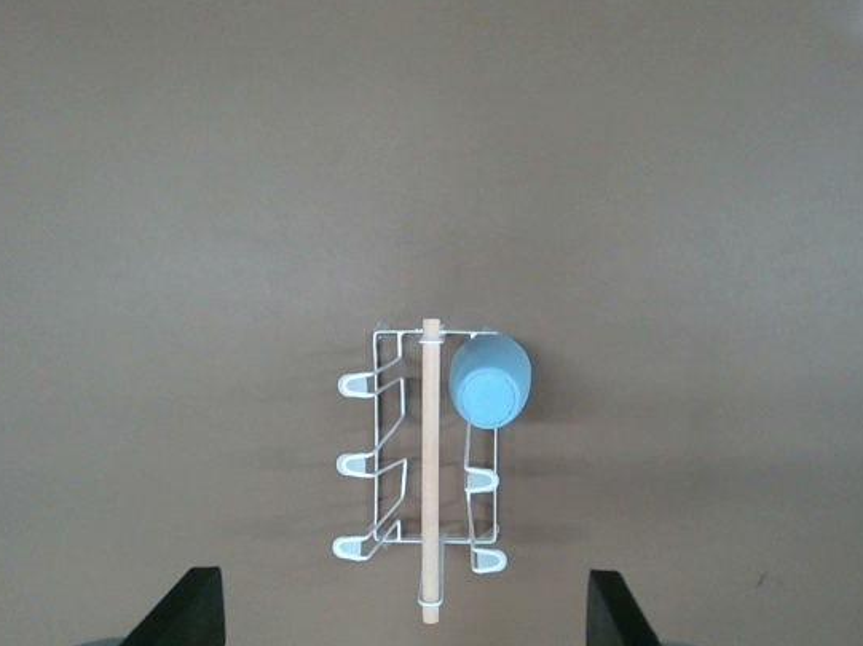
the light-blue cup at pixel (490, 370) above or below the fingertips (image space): above
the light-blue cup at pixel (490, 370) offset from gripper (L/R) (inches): right: 1.9
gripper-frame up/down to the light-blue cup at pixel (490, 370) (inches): up: 1.4
